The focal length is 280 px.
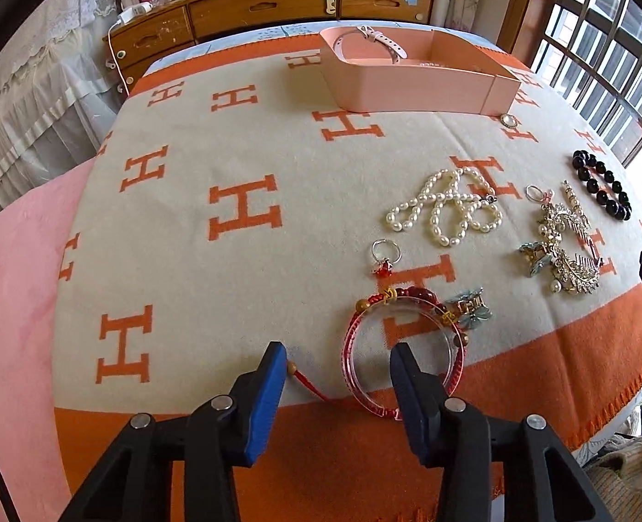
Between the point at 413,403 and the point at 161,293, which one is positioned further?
the point at 161,293

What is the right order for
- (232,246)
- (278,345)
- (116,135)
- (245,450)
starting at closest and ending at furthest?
(245,450), (278,345), (232,246), (116,135)

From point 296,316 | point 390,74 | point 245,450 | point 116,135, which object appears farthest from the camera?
point 116,135

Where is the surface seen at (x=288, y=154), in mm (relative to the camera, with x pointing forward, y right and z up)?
(193, -24, 77)

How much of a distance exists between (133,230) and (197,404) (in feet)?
0.423

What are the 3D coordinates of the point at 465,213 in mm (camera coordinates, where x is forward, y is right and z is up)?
(160, 90, 31)

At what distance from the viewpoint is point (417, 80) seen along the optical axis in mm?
188

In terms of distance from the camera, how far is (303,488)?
99 millimetres

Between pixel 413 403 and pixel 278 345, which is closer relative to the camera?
pixel 413 403

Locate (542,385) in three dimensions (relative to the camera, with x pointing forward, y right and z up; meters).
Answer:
(0.111, 0.125, -0.068)

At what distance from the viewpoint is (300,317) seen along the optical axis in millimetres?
139

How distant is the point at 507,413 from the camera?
0.108 meters

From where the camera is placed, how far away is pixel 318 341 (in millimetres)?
133

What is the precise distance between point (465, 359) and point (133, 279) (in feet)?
0.655

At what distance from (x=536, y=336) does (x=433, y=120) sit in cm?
19.1

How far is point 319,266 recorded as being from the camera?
0.151 metres

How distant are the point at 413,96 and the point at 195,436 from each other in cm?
26.2

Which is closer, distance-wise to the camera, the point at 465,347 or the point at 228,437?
the point at 228,437

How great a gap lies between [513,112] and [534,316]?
9.58 inches

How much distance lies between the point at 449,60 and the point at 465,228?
0.270 metres

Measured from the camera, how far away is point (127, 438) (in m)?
0.056

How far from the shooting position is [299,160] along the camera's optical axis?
0.619ft

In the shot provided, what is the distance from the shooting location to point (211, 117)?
0.225 metres
